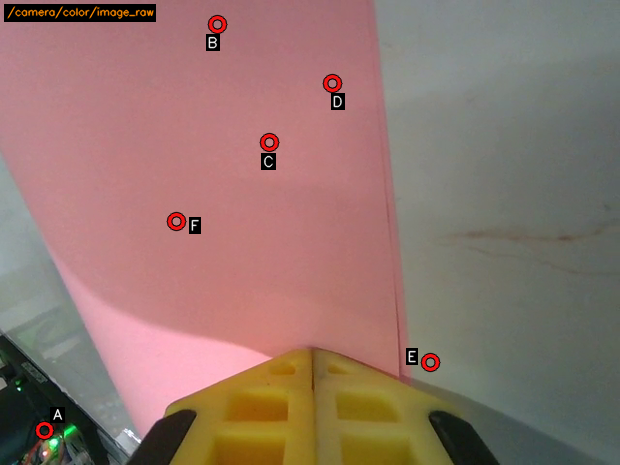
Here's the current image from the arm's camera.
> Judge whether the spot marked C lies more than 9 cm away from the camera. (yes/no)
no
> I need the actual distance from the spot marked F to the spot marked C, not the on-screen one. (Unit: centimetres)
Around 4.2 cm, point to point.
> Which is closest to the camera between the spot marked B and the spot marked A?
The closer one is the spot marked B.
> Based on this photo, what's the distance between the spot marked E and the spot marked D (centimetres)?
approx 5.3 cm
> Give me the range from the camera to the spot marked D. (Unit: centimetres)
5.9 cm from the camera.
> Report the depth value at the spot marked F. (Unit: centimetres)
I'd estimate 10.0 cm.
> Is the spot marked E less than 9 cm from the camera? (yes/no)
yes
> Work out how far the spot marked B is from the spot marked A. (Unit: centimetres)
My estimate is 40.9 cm.
